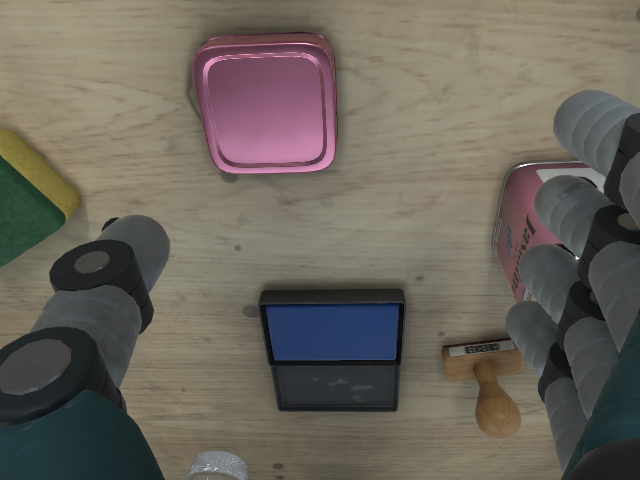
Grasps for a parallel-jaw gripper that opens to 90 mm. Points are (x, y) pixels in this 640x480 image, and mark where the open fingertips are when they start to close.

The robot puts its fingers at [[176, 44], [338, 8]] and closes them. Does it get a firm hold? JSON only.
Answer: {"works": false, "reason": "slips"}

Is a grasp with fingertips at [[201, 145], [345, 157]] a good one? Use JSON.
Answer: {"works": true}

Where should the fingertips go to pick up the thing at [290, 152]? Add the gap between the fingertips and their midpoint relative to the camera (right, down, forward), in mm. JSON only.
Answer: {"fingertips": [[194, 106], [347, 103]], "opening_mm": 90, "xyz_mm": [-29, -78, 284]}

